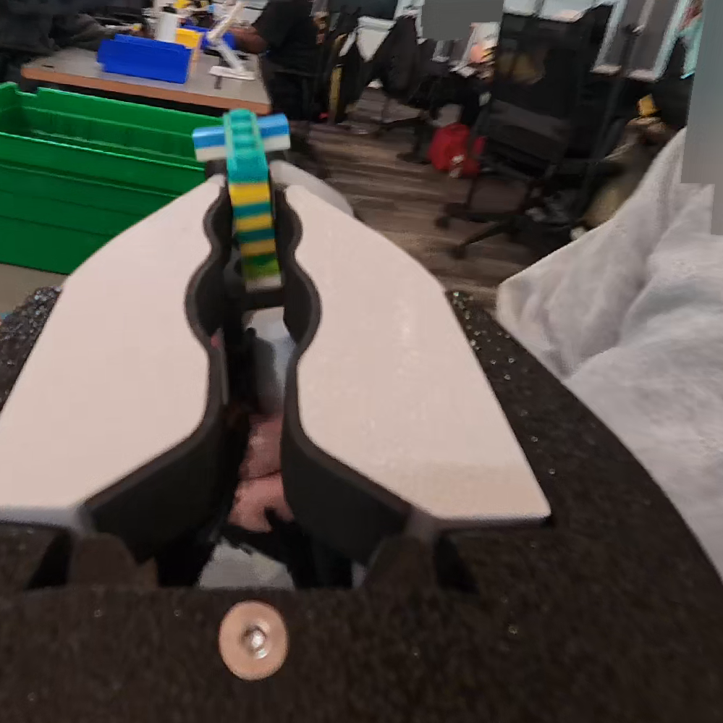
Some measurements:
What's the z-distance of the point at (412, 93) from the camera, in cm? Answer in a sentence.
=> From where the picture was taken, the point at (412, 93) is about 428.9 centimetres away.
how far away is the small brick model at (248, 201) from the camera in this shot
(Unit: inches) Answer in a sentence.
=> From the lens, the small brick model at (248, 201) is about 4.5 inches away.
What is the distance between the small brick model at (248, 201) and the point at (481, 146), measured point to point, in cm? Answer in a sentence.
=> Measured point to point, the small brick model at (248, 201) and the point at (481, 146) are 300.3 centimetres apart.
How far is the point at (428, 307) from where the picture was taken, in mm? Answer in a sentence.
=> The depth of the point at (428, 307) is 96 millimetres.
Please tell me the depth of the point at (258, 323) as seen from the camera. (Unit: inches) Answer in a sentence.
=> The point at (258, 323) appears at a camera distance of 8.9 inches.
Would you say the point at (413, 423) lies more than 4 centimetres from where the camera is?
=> yes
